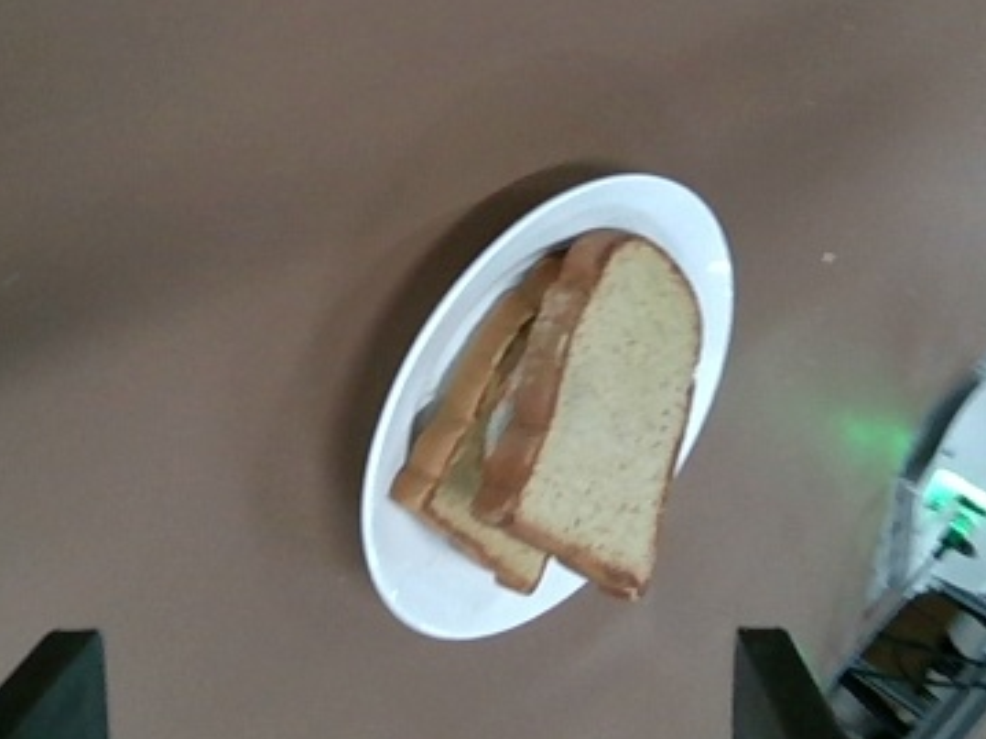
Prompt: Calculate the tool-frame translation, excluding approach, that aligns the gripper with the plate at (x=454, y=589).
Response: 6 millimeters left and 117 millimeters down

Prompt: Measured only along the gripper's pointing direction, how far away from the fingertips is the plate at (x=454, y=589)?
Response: approximately 302 millimeters

